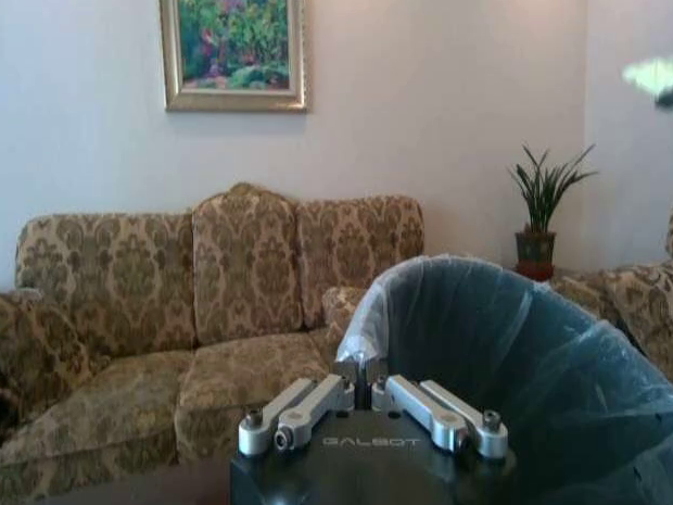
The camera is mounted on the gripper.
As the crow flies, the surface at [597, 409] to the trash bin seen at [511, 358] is 6.4 centimeters.
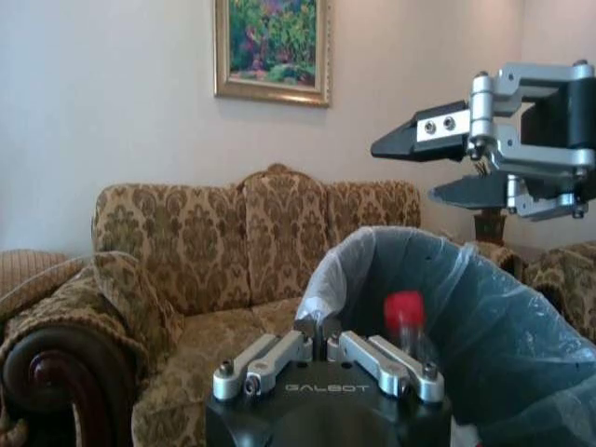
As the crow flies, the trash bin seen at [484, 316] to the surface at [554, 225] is 325.2 centimeters.
